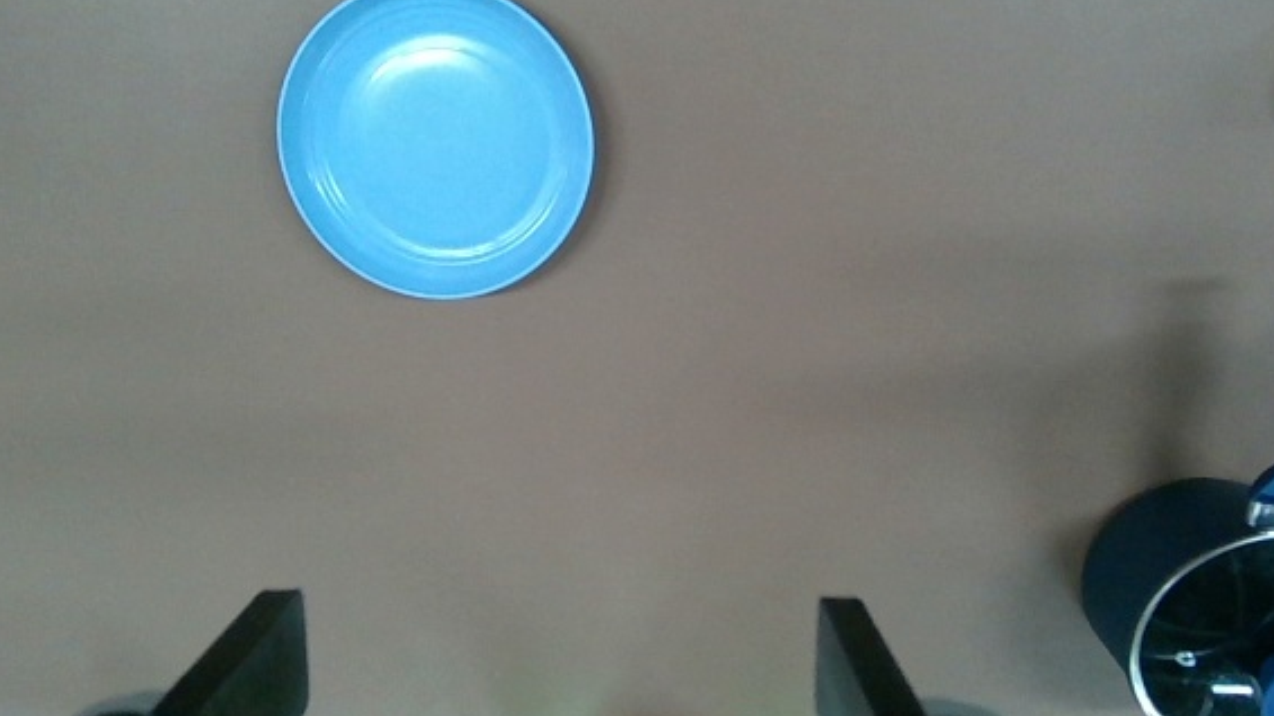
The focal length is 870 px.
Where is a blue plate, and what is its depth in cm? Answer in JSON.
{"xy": [437, 136], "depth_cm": 56.1}
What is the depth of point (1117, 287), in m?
0.58
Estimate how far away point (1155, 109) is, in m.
0.55
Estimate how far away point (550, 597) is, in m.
0.66
